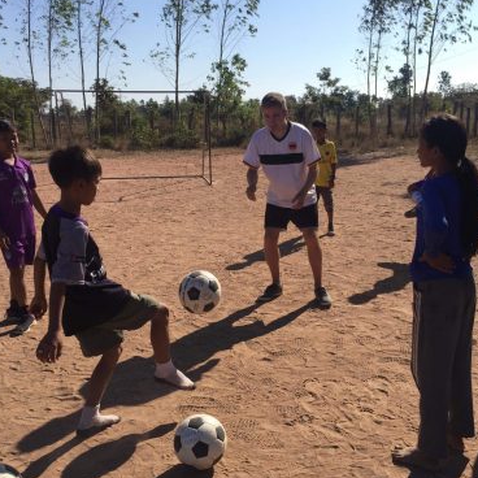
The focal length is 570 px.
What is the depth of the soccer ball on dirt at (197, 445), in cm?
289.5
